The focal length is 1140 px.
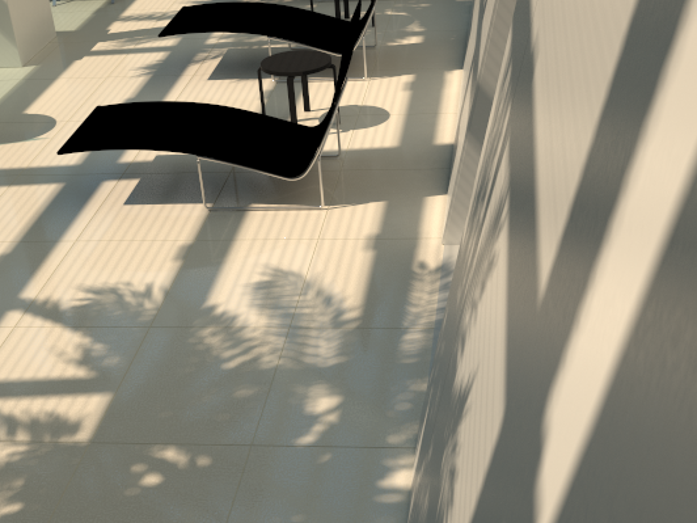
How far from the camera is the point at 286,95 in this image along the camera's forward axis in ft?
33.0

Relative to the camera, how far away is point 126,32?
12.1 meters

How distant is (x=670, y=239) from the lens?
1186 mm

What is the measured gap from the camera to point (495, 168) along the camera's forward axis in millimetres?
3871

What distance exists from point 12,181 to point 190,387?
11.3 ft

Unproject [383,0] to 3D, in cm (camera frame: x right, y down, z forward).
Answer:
(37, -271, 1254)

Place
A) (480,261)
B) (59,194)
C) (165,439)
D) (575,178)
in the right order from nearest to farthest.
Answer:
1. (575,178)
2. (480,261)
3. (165,439)
4. (59,194)

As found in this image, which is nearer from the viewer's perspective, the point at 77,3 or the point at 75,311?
the point at 75,311

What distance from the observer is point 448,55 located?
1073 centimetres

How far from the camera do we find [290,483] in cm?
521

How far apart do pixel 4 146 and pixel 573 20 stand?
766 centimetres

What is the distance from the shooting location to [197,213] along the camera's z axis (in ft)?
26.3

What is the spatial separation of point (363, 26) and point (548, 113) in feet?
25.0

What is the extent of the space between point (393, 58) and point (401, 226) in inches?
140

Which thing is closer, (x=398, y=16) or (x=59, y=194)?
(x=59, y=194)

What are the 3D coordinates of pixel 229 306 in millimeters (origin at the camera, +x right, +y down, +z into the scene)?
(-700, 268, 6779)

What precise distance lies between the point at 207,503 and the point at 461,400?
2.15 meters

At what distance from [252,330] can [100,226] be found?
76.1 inches

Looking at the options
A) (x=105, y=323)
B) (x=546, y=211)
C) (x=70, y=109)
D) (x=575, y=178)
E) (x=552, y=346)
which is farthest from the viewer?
(x=70, y=109)

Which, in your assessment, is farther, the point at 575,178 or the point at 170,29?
the point at 170,29

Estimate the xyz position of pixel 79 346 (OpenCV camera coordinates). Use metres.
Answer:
(-1.52, 0.49, 6.47)

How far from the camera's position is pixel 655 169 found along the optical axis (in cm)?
133

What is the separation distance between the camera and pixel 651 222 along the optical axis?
1.29 meters
